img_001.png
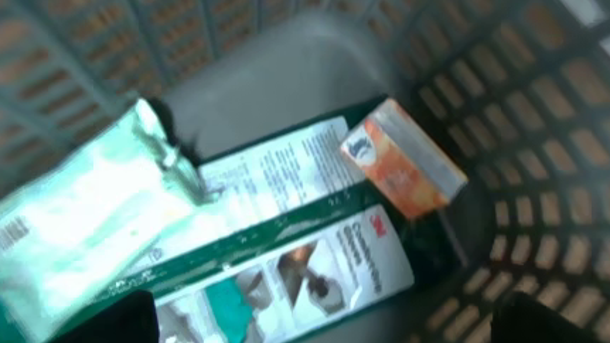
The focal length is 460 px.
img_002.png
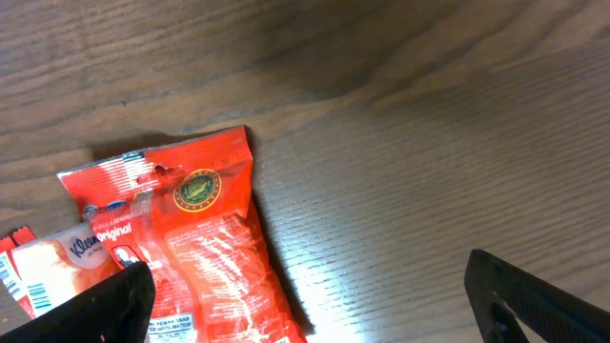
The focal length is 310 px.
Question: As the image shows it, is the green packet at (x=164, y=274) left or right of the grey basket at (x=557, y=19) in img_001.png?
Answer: left

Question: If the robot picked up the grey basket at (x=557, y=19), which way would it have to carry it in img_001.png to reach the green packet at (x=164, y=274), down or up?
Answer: down

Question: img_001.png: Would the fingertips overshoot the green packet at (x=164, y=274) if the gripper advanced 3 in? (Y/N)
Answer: N

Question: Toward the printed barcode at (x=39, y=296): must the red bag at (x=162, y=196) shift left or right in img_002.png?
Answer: left

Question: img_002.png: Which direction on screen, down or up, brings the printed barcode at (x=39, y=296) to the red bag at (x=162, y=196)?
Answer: up

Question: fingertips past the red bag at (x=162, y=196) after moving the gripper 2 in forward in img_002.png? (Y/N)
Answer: N

